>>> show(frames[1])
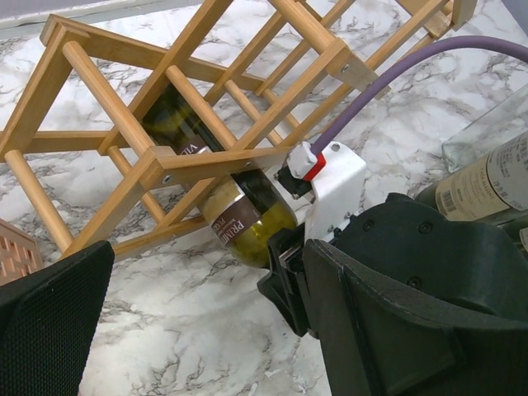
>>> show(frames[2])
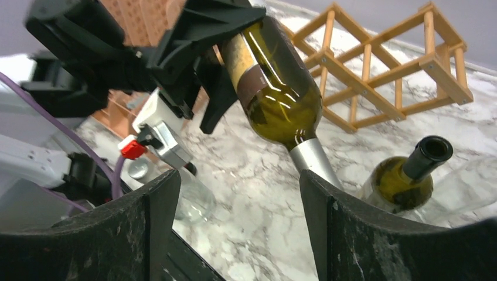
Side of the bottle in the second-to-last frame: right.
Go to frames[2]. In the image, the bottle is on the right.
